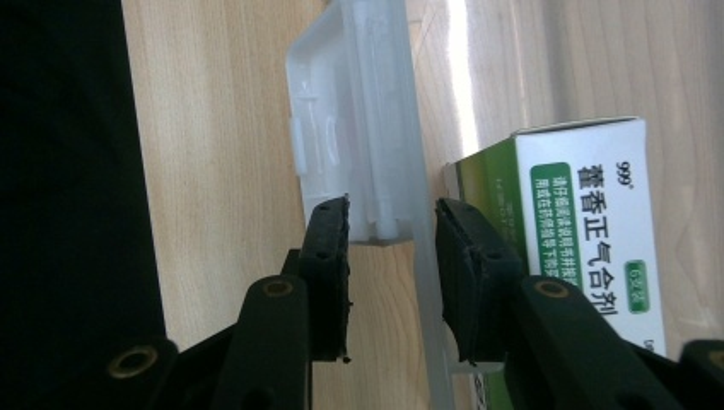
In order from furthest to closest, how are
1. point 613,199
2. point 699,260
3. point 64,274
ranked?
1. point 64,274
2. point 699,260
3. point 613,199

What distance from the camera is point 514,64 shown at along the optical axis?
0.569 ft

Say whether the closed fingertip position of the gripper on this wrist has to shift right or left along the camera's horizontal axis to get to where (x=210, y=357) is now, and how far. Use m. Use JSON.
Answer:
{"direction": "left", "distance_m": 0.035}

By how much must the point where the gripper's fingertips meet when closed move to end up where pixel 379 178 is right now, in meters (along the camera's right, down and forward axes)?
(-0.005, -0.013, -0.027)

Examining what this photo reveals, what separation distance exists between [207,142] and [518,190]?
0.151 metres

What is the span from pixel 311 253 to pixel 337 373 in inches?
5.08

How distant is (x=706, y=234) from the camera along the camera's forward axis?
0.170 meters

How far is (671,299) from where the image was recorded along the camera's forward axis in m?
0.171

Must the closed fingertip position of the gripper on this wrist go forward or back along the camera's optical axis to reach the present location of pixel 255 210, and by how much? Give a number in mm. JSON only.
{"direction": "forward", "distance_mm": 71}

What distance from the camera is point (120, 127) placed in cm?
23.6

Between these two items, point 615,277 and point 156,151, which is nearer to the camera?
point 615,277

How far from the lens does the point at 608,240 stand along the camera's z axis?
0.083 meters

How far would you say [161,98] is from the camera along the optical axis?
0.184 m

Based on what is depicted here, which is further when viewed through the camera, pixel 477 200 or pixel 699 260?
pixel 699 260

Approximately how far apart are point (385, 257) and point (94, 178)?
0.195m

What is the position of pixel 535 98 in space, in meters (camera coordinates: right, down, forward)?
(0.082, -0.050, 0.173)

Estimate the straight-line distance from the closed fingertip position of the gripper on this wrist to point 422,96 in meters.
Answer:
0.089

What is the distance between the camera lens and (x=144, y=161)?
184mm

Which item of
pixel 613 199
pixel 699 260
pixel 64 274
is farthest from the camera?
pixel 64 274

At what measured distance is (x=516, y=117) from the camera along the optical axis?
174 millimetres

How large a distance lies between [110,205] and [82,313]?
70 mm

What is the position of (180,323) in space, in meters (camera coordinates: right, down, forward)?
(-0.092, 0.060, 0.187)

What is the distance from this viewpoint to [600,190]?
0.082 metres

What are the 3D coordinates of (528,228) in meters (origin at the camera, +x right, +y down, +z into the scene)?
(0.039, 0.005, 0.086)

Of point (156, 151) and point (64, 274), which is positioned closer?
point (156, 151)

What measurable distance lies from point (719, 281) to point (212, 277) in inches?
9.44
